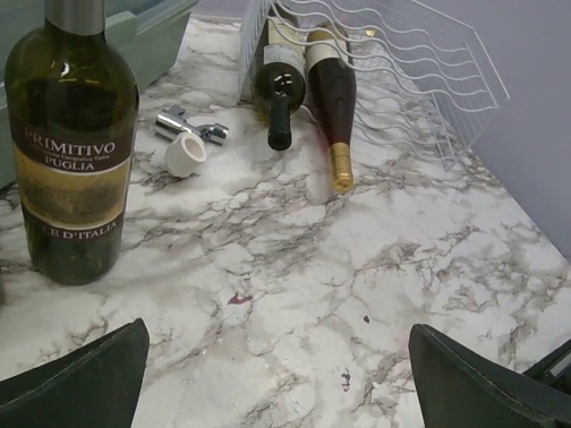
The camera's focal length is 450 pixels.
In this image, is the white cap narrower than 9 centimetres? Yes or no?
yes
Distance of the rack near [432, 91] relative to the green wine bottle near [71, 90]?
79.7 centimetres or so.
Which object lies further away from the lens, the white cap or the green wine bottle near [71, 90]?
The white cap, by depth.
